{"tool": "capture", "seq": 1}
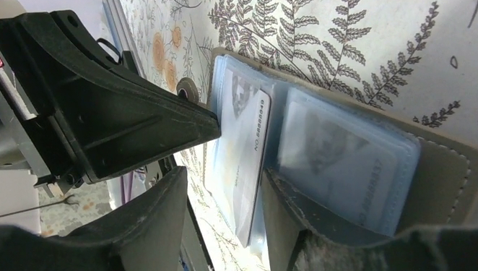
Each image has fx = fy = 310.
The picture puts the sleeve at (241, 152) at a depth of seventeen centimetres.
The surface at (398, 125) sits ten centimetres from the camera.
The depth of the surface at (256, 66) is sixteen centimetres.
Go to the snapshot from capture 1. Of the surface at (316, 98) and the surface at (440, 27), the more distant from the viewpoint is the surface at (316, 98).
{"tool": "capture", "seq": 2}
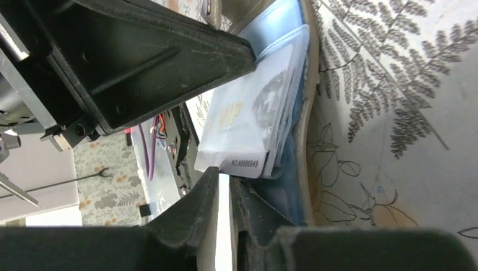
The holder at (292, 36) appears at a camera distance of thirteen centimetres.
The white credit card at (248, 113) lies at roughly fourteen centimetres from the camera.
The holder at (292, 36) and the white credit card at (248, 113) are four centimetres apart.
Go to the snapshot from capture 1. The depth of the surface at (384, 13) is ten centimetres.
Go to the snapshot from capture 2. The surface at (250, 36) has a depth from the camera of fifteen centimetres.
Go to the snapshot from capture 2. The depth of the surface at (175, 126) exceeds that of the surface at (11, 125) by thirteen centimetres.
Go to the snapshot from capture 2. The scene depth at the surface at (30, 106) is fourteen centimetres.
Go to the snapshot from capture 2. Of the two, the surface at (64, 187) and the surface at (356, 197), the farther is the surface at (64, 187).
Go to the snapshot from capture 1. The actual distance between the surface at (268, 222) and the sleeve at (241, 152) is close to five centimetres.
